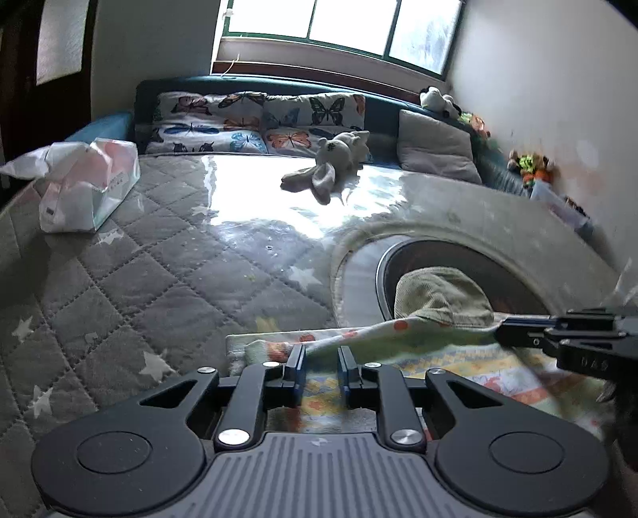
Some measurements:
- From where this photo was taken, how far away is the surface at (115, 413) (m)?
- 0.058 m
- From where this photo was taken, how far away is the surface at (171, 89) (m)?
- 1.205 m
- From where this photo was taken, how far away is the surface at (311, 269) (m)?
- 0.250 m
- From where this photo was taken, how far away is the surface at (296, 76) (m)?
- 1.616 m
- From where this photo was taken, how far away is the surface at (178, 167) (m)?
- 0.362 m
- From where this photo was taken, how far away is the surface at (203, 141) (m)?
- 1.186 m
